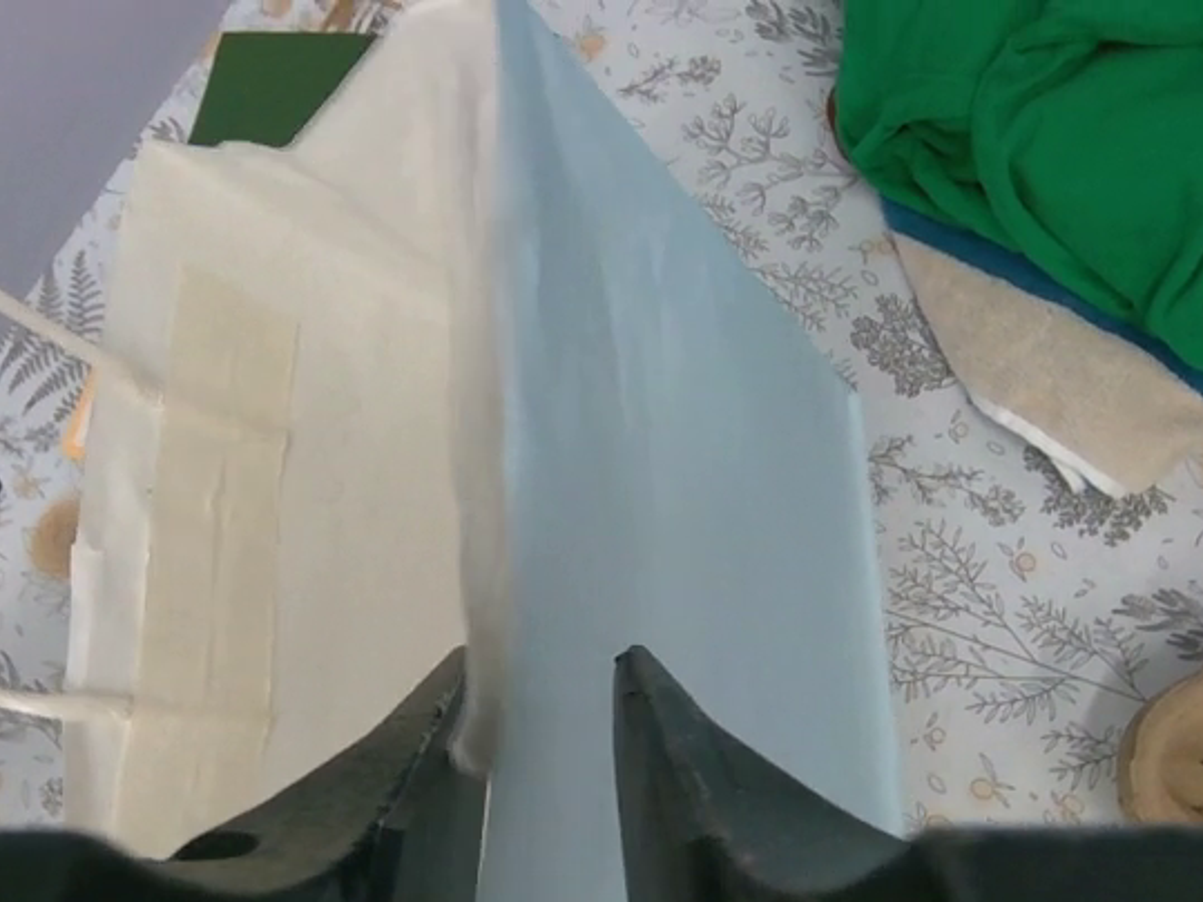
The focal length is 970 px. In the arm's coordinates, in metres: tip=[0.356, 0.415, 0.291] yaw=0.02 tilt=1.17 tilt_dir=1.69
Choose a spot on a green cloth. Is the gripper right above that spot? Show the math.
Green cloth: at (1041, 117)
Going straight down, the gripper lands at: (698, 768)
Error right in the image ≈ 0.146 m
Error up in the image ≈ 0.231 m
Image right, in the arm's axes = (cos(yaw), sin(yaw)) = (cos(0.02), sin(0.02)) = (1.000, 0.020)
Image up, in the arm's axes = (-sin(yaw), cos(yaw)) = (-0.020, 1.000)
Move = error right * image right + error up * image up = 0.146 * (1.000, 0.020) + 0.231 * (-0.020, 1.000) = (0.141, 0.234) m
Goal = tip + move = (0.356, 0.415) + (0.141, 0.234) = (0.497, 0.649) m
Distance to move = sqrt(0.141^2 + 0.234^2) = 0.273 m
Lined up (within 0.02 m)? 0.273 >= 0.02, so no
